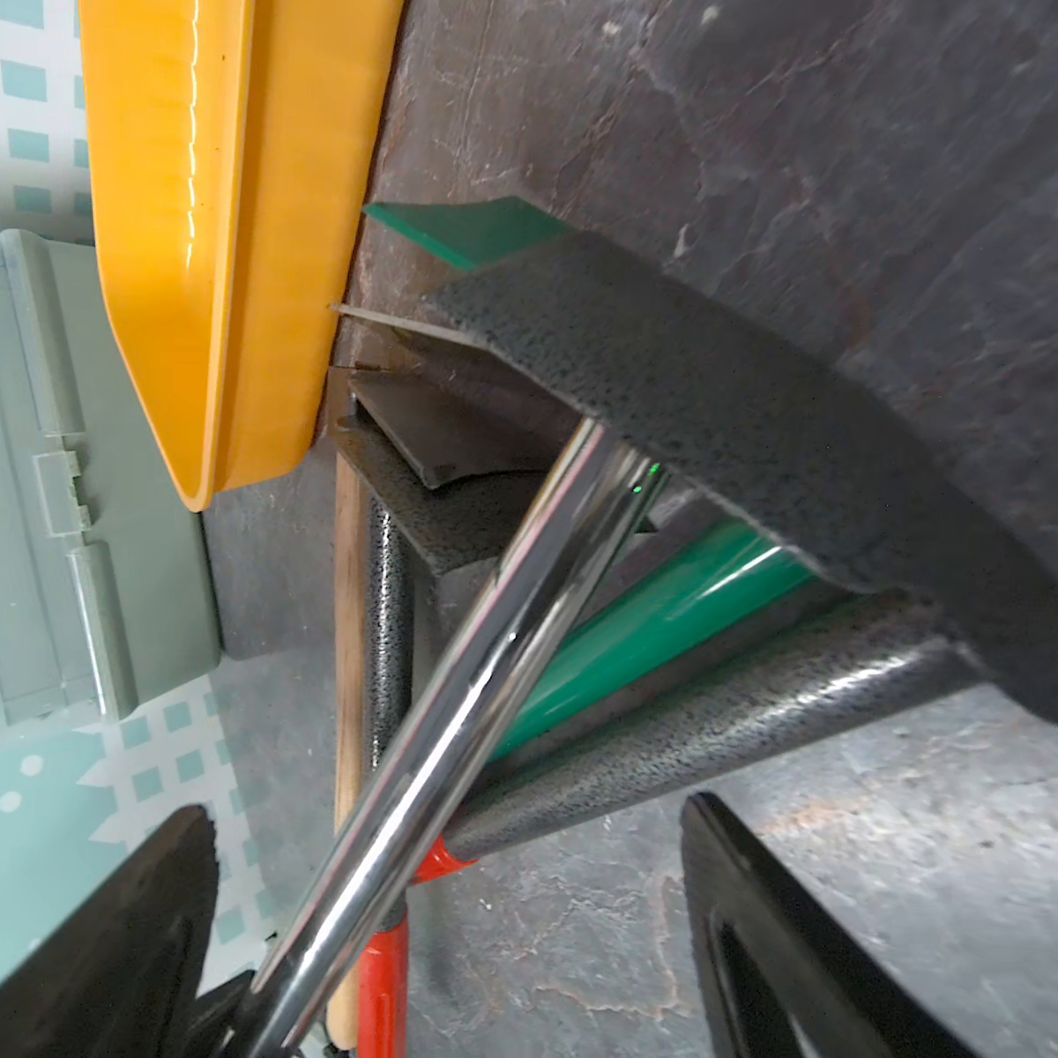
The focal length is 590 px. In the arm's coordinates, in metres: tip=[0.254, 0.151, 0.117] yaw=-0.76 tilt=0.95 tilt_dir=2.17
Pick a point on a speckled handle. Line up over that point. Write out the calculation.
Speckled handle: at (664, 733)
Where the gripper would land: (718, 683)
Error right in the image ≈ -0.012 m
Error up in the image ≈ -0.020 m
Image right, in the arm's axes = (cos(yaw), sin(yaw)) = (cos(-0.76), sin(-0.76)) = (0.725, -0.689)
Image up, in the arm's axes = (-sin(yaw), cos(yaw)) = (0.689, 0.725)
Move = error right * image right + error up * image up = -0.012 * (0.725, -0.689) + (-0.020) * (0.689, 0.725) = (-0.022, -0.006) m
Goal = tip + move = (0.254, 0.151) + (-0.022, -0.006) = (0.232, 0.145) m
Distance to move = sqrt((-0.022)^2 + (-0.006)^2) = 0.023 m
Lined up already (within 0.02 m)? 0.023 >= 0.02, so no
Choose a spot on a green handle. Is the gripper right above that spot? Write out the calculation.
Green handle: at (664, 594)
Where the gripper would land: (718, 683)
Error right in the image ≈ -0.022 m
Error up in the image ≈ 0.010 m
Image right, in the arm's axes = (cos(yaw), sin(yaw)) = (cos(-0.76), sin(-0.76)) = (0.725, -0.689)
Image up, in the arm's axes = (-sin(yaw), cos(yaw)) = (0.689, 0.725)
Move = error right * image right + error up * image up = -0.022 * (0.725, -0.689) + 0.010 * (0.689, 0.725) = (-0.009, 0.022) m
Goal = tip + move = (0.254, 0.151) + (-0.009, 0.022) = (0.245, 0.173) m
Distance to move = sqrt((-0.009)^2 + 0.022^2) = 0.024 m
Lined up (within 0.02 m)? 0.024 >= 0.02, so no
